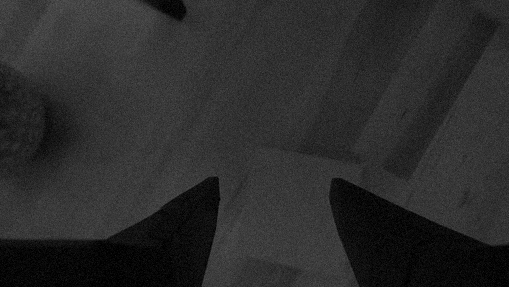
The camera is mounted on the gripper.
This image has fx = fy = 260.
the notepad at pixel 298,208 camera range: 0.168m.
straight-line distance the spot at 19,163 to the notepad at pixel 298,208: 0.188m.
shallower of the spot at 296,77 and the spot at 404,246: The spot at 404,246.
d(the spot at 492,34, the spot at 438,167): 0.095m.
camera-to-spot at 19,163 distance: 0.170m.
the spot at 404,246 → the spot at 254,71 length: 0.147m.
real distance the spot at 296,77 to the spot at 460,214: 0.141m.
